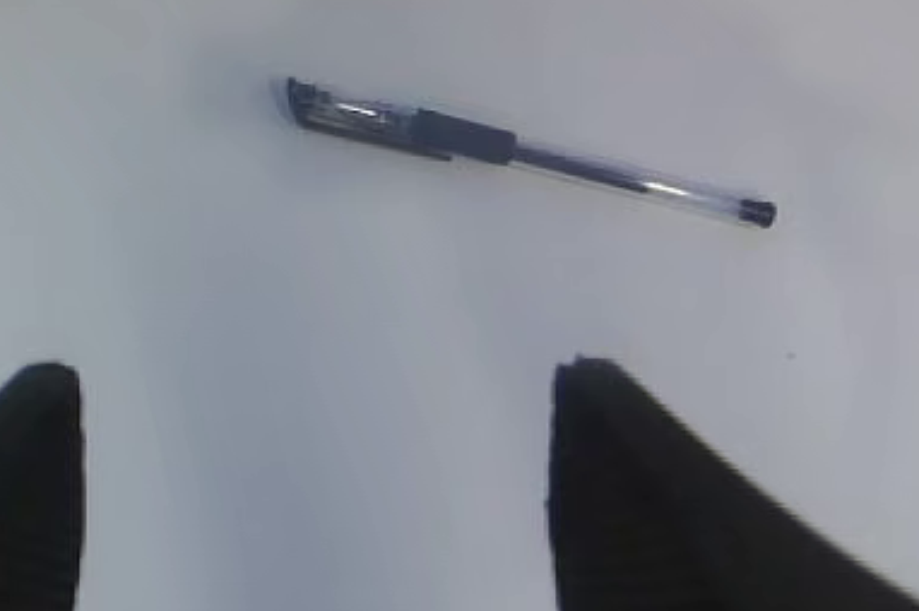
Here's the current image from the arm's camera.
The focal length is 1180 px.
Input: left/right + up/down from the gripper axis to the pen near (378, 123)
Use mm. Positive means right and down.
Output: [20, 45]
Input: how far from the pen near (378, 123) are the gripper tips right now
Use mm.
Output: 218
